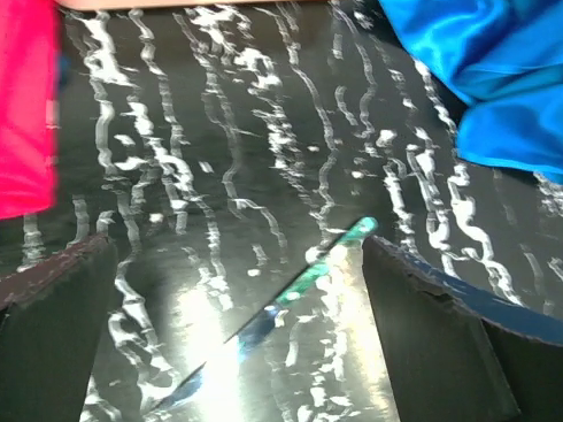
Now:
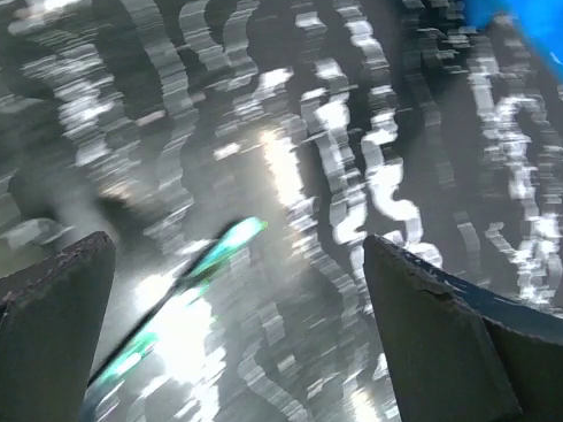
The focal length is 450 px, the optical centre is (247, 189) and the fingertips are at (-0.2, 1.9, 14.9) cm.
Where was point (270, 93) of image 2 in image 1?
[382, 144]
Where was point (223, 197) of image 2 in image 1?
[354, 202]
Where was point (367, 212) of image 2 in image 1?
[449, 230]
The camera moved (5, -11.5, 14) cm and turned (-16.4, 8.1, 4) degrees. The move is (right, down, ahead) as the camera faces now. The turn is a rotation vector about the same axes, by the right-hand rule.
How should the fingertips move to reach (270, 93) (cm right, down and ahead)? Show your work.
Match in image 1: (382, 144)
Lens distortion: small
Without the rotation = (382, 144) rotated by (16.4, -8.1, -4) degrees = (314, 2)
Parallax in y = 2 - 93 = -91 px
Pixels from centre = 2 - 189 = -187 px
Depth = (focal length · move down - pixels from centre · move ahead) / parallax = (450 · (-11.5) - (-187) · 14) / (-91) = (-5175 - (-2618)) / (-91) = -2557 / (-91) = 28.1 cm
Right of the camera = (x - centre x) · depth / focal length = (270 - 247) · 28.1 / 450 = 1.4 cm
Down from the camera = (y - centre y) · depth / focal length = (93 - 189) · 28.1 / 450 = -6.0 cm
From the fingertips = (right, down, depth) - fingertips = (1.4, -6.0, 28.1) - (-0.2, 1.9, 14.9) = (1.6, -7.9, 13.2) cm
Between the fingers? no
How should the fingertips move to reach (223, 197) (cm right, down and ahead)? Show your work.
Match in image 1: (354, 202)
Lens distortion: small
Without the rotation = (354, 202) rotated by (16.4, -8.1, -4) degrees = (287, 66)
Parallax in y = 66 - 197 = -131 px
Pixels from centre = 66 - 189 = -123 px
Depth = (focal length · move down - pixels from centre · move ahead) / parallax = (450 · (-11.5) - (-123) · 14) / (-131) = (-5175 - (-1722)) / (-131) = -3453 / (-131) = 26.4 cm
Right of the camera = (x - centre x) · depth / focal length = (223 - 247) · 26.4 / 450 = -1.4 cm
Down from the camera = (y - centre y) · depth / focal length = (197 - 189) · 26.4 / 450 = 0.5 cm
From the fingertips = (right, down, depth) - fingertips = (-1.4, 0.5, 26.4) - (-0.2, 1.9, 14.9) = (-1.2, -1.4, 11.5) cm
Between the fingers? no
